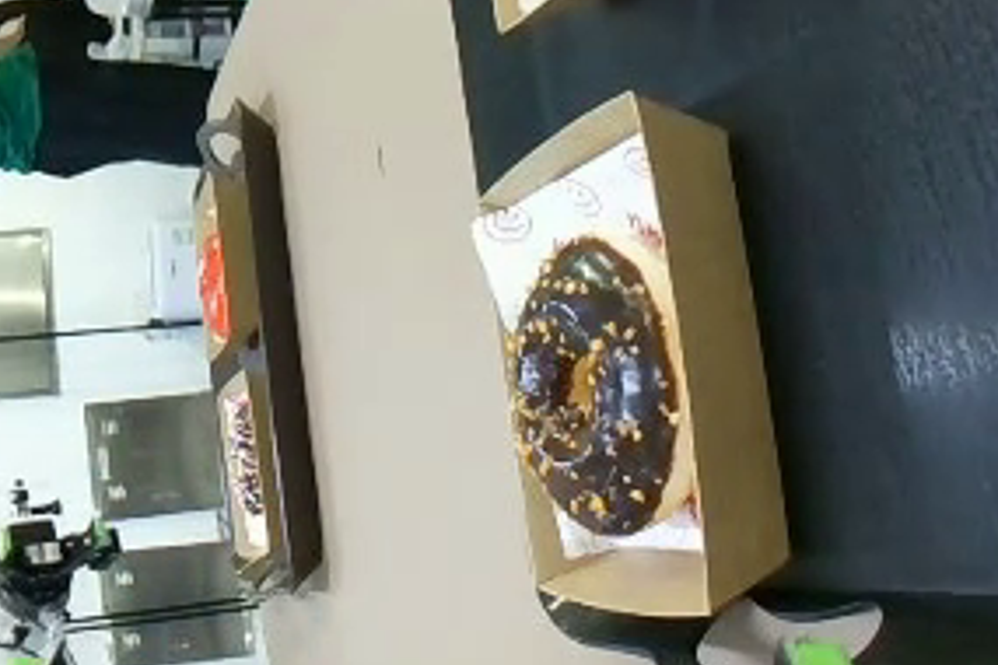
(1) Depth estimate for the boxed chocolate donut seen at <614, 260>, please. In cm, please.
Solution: About 35.9 centimeters
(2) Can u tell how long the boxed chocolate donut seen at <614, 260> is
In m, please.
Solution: About 0.145 meters
